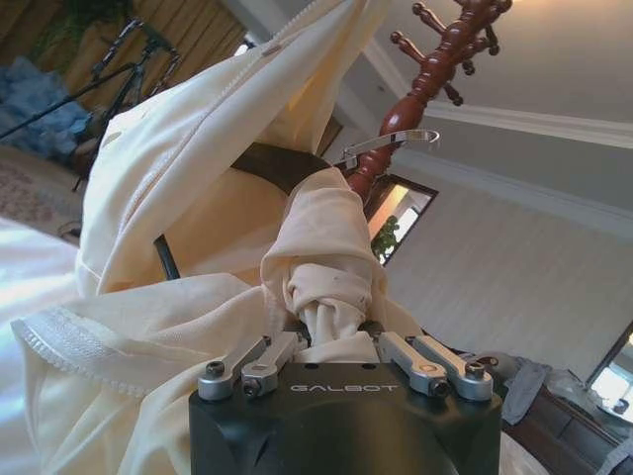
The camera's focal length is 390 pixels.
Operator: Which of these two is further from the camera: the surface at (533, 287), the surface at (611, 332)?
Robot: The surface at (533, 287).
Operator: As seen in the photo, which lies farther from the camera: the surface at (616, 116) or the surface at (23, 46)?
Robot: The surface at (23, 46).
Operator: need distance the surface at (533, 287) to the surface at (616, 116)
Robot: 1.58 m.
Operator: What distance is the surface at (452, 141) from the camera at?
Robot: 4.27 m.
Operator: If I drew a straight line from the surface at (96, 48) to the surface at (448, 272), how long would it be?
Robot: 4.25 m.
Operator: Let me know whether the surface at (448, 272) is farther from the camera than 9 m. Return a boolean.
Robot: False
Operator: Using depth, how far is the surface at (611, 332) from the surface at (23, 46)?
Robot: 5.45 m.
